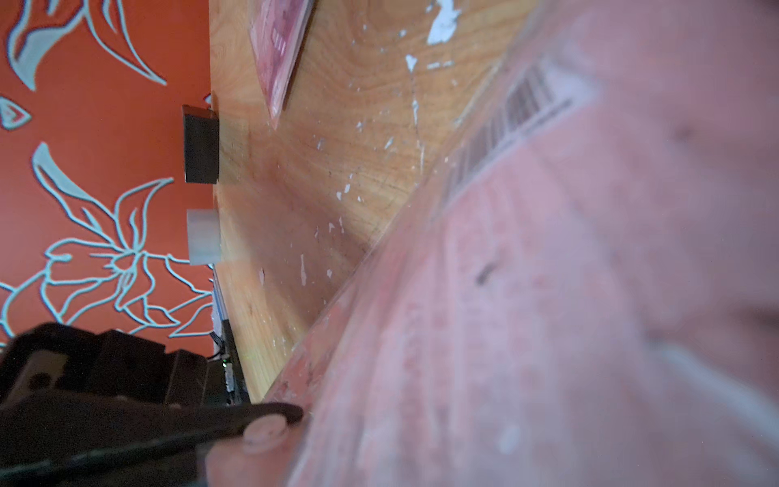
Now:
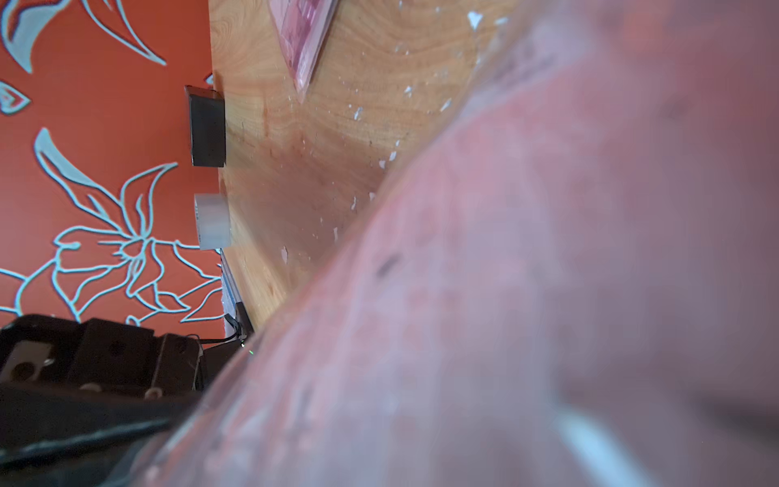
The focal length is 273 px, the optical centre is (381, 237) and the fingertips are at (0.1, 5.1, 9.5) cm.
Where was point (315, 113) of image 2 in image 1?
[287, 140]
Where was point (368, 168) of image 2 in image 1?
[327, 198]
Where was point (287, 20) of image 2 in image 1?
[263, 50]
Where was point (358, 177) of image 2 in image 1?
[320, 206]
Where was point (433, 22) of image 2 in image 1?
[378, 62]
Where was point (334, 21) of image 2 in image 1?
[302, 53]
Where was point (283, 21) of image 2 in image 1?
[260, 51]
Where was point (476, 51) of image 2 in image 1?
[412, 93]
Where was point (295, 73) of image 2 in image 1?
[270, 101]
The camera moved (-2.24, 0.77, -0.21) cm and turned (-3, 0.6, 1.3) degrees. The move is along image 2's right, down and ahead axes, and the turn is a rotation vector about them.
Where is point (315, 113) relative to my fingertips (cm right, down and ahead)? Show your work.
In image 1: (287, 140)
Lens distortion: small
Corrected for the turn = (287, 140) rotated by (3, -0.6, -1.3) degrees = (279, 125)
Shift in x = 279 - 315 = -36 px
Pixels from centre = 279 - 381 = -102 px
Depth = (focal length · move right - pixels from centre · move ahead) / shift = (273 · (-2.24) - (-102) · (-0.21)) / (-36) = (-611.52 - 21.42) / (-36) = -632.94 / (-36) = 17.6 cm
Right of the camera ≈ -4.2 cm
Down from the camera ≈ -7.5 cm
Offset = (right, down, depth) - fingertips = (-4.2, -7.5, 17.6) - (0.1, 5.1, 9.5) = (-4.3, -12.6, 8.1) cm
Between the fingers? no
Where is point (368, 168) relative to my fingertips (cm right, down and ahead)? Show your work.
In image 1: (327, 198)
Lens distortion: small
Corrected for the turn = (327, 198) rotated by (3, -0.6, -1.3) degrees = (322, 184)
Shift in x = 322 - 368 = -46 px
Pixels from centre = 322 - 381 = -59 px
Depth = (focal length · move right - pixels from centre · move ahead) / shift = (273 · (-2.24) - (-59) · (-0.21)) / (-46) = (-611.52 - 12.39) / (-46) = -623.91 / (-46) = 13.6 cm
Right of the camera ≈ -0.6 cm
Down from the camera ≈ -3.2 cm
Offset = (right, down, depth) - fingertips = (-0.6, -3.2, 13.6) - (0.1, 5.1, 9.5) = (-0.7, -8.3, 4.1) cm
Between the fingers? no
